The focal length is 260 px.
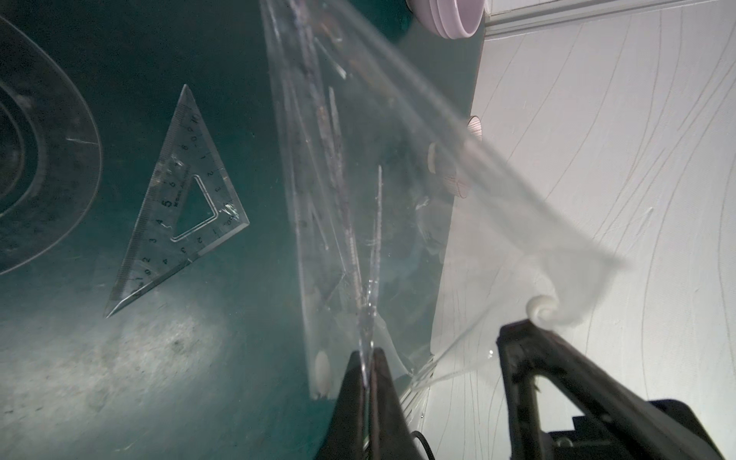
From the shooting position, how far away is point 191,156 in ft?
0.48

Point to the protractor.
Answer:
(52, 159)

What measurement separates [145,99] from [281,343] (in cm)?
18.8

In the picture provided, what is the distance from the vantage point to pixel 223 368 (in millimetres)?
185

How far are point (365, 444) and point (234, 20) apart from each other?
19.9cm

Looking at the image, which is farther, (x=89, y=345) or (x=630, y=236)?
(x=630, y=236)

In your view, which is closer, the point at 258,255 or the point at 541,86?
the point at 258,255

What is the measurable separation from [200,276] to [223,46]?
0.13 m

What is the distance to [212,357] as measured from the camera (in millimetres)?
177

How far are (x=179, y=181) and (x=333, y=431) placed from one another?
0.467 feet

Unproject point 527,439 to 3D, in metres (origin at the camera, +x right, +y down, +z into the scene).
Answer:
(0.054, 0.067, 0.085)

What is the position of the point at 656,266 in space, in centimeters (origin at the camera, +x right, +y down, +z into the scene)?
(48.3, 6.9, 42.4)

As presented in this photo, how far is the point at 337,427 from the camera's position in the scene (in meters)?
0.06

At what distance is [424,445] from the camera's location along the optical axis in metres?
0.66

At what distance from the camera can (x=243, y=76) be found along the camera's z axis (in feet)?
0.53

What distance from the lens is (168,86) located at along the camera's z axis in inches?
5.18

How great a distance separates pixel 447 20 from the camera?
0.25 metres

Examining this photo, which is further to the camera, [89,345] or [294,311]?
[294,311]
